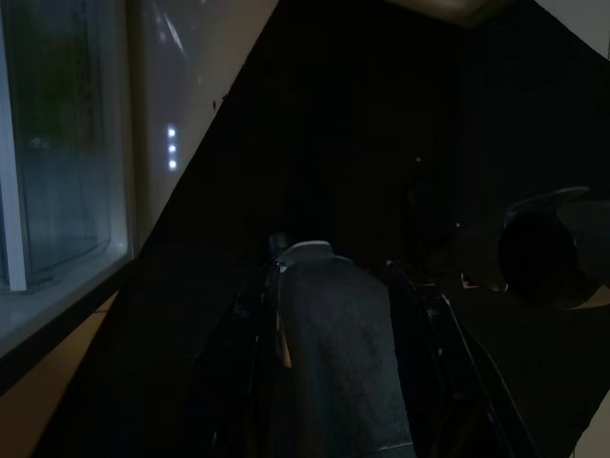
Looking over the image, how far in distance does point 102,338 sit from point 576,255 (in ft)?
1.964

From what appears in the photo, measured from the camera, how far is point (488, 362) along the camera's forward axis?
7.4 cm

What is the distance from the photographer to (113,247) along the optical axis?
1.669 feet

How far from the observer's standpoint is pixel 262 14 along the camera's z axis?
0.564 m

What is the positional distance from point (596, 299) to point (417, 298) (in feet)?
0.868

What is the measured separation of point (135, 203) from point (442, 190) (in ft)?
1.577

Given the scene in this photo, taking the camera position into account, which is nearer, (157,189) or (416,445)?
(416,445)

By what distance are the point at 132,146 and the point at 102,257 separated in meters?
0.160

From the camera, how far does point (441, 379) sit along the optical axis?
2.72 inches

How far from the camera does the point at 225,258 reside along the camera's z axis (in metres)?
0.592

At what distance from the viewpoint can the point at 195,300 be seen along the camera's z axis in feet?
1.939

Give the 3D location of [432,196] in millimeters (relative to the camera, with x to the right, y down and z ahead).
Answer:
(206, -58, 626)

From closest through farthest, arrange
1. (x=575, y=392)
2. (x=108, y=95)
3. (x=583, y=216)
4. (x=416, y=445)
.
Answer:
(x=416, y=445), (x=583, y=216), (x=108, y=95), (x=575, y=392)

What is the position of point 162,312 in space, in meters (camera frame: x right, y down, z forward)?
(-0.222, 0.125, 0.581)

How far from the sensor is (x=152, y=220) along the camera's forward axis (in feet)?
1.833

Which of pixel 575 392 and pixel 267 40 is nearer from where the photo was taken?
pixel 267 40

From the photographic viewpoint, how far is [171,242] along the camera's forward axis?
56.8cm

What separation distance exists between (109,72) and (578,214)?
0.503m

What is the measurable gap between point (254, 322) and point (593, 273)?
0.869 feet

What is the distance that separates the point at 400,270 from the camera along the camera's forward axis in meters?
0.105

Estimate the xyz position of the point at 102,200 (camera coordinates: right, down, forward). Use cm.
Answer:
(-25.8, -3.8, 47.5)

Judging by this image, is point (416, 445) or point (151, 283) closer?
point (416, 445)

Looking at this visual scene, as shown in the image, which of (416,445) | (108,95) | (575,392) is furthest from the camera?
(575,392)
